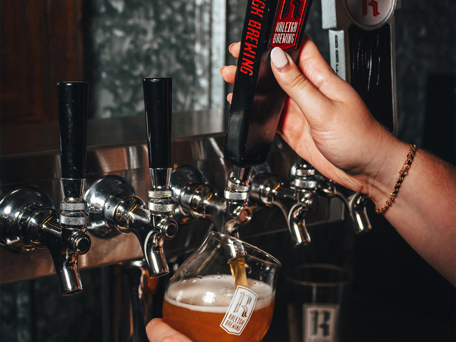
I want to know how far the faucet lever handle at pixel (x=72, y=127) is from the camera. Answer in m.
0.557 m
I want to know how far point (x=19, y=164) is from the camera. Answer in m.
0.640 m
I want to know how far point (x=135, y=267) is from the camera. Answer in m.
0.739 m
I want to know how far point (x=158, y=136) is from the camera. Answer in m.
0.593 m
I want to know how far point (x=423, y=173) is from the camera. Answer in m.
0.723 m
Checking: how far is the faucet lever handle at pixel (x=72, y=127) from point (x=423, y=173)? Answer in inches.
13.5 in
